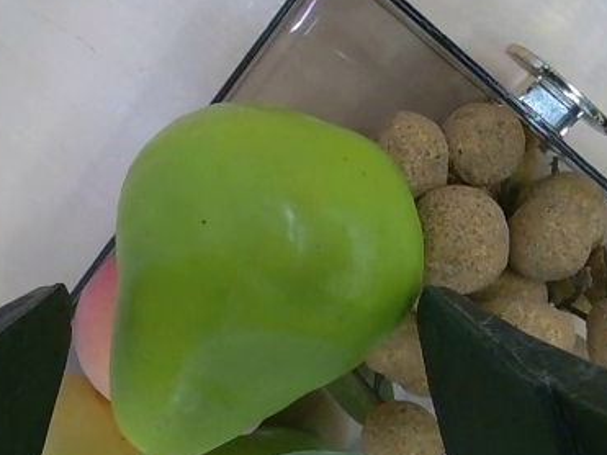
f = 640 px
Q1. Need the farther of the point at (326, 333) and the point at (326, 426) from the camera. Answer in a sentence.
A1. I'd go with the point at (326, 426).

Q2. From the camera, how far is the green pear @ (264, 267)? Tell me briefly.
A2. Close to 0.131 m.

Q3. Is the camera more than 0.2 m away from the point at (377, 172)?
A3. No.

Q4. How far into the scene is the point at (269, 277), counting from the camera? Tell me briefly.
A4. Around 0.132 m.

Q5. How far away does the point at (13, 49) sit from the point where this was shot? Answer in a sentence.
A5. That's 0.229 m.

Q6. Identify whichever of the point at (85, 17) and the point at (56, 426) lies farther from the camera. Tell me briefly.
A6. Farther: the point at (85, 17)

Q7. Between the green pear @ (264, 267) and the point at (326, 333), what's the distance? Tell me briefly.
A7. Around 0.021 m, point to point.

